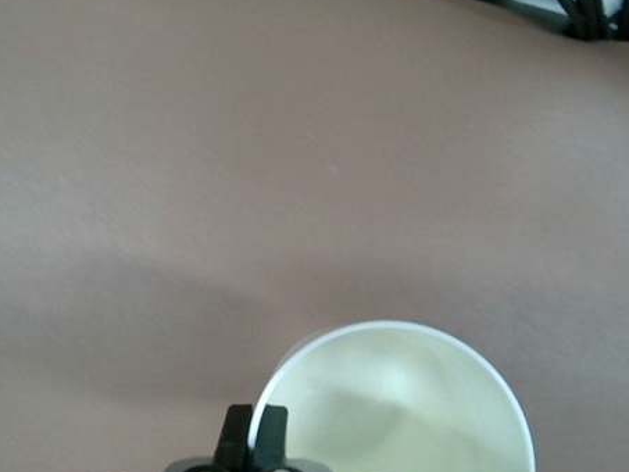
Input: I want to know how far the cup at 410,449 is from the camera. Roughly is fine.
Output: Roughly 20 centimetres from the viewpoint.
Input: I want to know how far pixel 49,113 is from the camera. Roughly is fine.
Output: Roughly 28 centimetres from the viewpoint.
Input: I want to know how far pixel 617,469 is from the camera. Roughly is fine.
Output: Roughly 31 centimetres from the viewpoint.
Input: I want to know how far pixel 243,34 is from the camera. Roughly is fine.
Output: Roughly 30 centimetres from the viewpoint.
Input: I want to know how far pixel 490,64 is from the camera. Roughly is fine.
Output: Roughly 32 centimetres from the viewpoint.
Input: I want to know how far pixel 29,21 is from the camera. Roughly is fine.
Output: Roughly 29 centimetres from the viewpoint.
